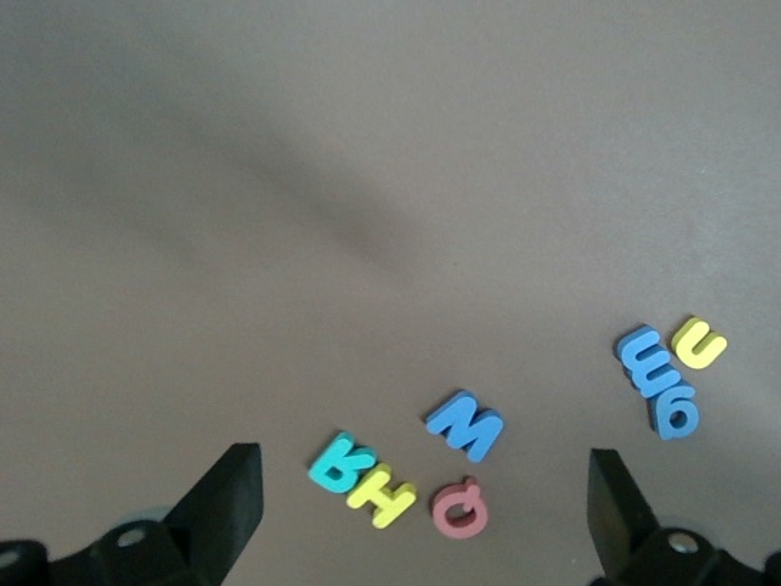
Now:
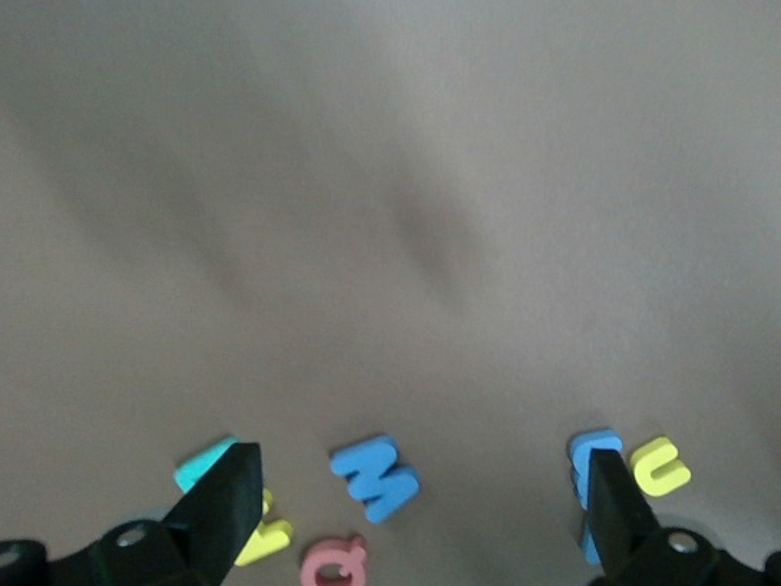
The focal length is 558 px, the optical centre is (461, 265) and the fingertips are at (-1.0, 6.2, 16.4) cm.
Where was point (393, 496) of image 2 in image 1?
[486, 437]
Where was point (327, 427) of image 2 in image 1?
[412, 398]
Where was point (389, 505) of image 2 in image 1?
[484, 445]
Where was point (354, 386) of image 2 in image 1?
[423, 359]
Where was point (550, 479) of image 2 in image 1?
[608, 381]
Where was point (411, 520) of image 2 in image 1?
[506, 451]
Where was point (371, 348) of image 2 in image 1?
[426, 324]
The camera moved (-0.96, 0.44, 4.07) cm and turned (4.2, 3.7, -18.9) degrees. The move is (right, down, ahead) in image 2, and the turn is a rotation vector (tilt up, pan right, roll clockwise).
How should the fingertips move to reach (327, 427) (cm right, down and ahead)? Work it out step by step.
Match in image 1: (412, 398)
Lens distortion: small
Corrected for the turn = (412, 398) rotated by (-4.2, -3.7, 18.9) degrees = (326, 413)
Parallax in y = 413 - 427 = -14 px
Pixels from centre = 413 - 265 = 148 px
Depth = (focal length · move down - pixels from centre · move ahead) / parallax = (558 · 0.44 - 148 · 4.07) / (-14) = (245.52 - 602.36) / (-14) = -356.84 / (-14) = 25.5 cm
Right of the camera = (x - centre x) · depth / focal length = (327 - 461) · 25.5 / 558 = -6.1 cm
Down from the camera = (y - centre y) · depth / focal length = (427 - 265) · 25.5 / 558 = 7.4 cm
Offset = (right, down, depth) - fingertips = (-6.1, 7.4, 25.5) - (-1.0, 6.2, 16.4) = (-5.1, 1.2, 9.1) cm
Would the fingertips close on that exact spot? no
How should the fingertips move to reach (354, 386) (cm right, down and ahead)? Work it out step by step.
Match in image 1: (423, 359)
Lens distortion: small
Corrected for the turn = (423, 359) rotated by (-4.2, -3.7, 18.9) degrees = (350, 378)
Parallax in y = 378 - 386 = -8 px, too small to triangulate
Depth by eye ≈ 26.0 cm
Right of the camera = (x - centre x) · depth / focal length = (354 - 461) · 26.0 / 558 = -5.0 cm
Down from the camera = (y - centre y) · depth / focal length = (386 - 265) · 26.0 / 558 = 5.6 cm
Offset = (right, down, depth) - fingertips = (-5.0, 5.6, 26.0) - (-1.0, 6.2, 16.4) = (-4.0, -0.6, 9.6) cm
Would the fingertips close on that exact spot? no
